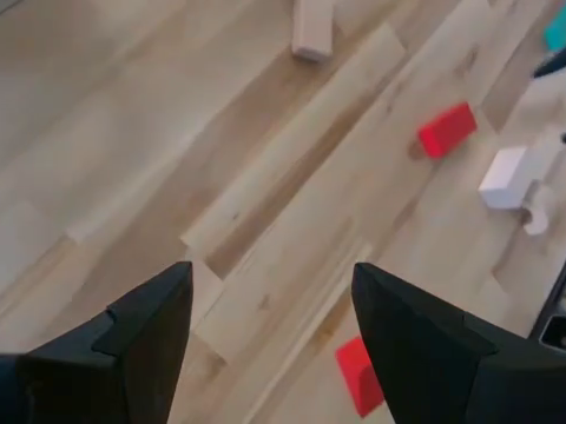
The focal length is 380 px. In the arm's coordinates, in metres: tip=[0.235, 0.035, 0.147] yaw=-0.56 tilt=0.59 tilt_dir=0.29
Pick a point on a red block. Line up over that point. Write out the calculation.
Red block: pixel (447, 130)
Spot straight below the gripper: (162, 261)
Offset right in the picture ≈ 0.262 m
Offset up in the picture ≈ 0.117 m
Picture right, in the arm's axes = (cos(yaw), sin(yaw)) = (cos(-0.56), sin(-0.56)) = (0.847, -0.531)
Picture up, in the arm's axes = (-sin(yaw), cos(yaw)) = (0.531, 0.847)
Move = offset right · picture right + offset up · picture up = 0.262 · (0.847, -0.531) + 0.117 · (0.531, 0.847) = (0.284, -0.040) m
Goal = tip + move = (0.235, 0.035) + (0.284, -0.040) = (0.519, -0.005) m
Distance to move = √(0.284² + (-0.040)²) = 0.287 m
Lined up before the move (within 0.02 m)? 0.287 ≥ 0.02, so no
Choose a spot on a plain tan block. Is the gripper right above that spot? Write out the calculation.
Plain tan block: pixel (310, 45)
Spot straight below the gripper: (162, 261)
Offset right in the picture ≈ 0.111 m
Offset up in the picture ≈ 0.169 m
Picture right, in the arm's axes = (cos(yaw), sin(yaw)) = (cos(-0.56), sin(-0.56)) = (0.847, -0.531)
Picture up, in the arm's axes = (-sin(yaw), cos(yaw)) = (0.531, 0.847)
Move = offset right · picture right + offset up · picture up = 0.111 · (0.847, -0.531) + 0.169 · (0.531, 0.847) = (0.184, 0.084) m
Goal = tip + move = (0.235, 0.035) + (0.184, 0.084) = (0.419, 0.119) m
Distance to move = √(0.184² + 0.084²) = 0.202 m
Lined up (within 0.02 m)? 0.202 ≥ 0.02, so no
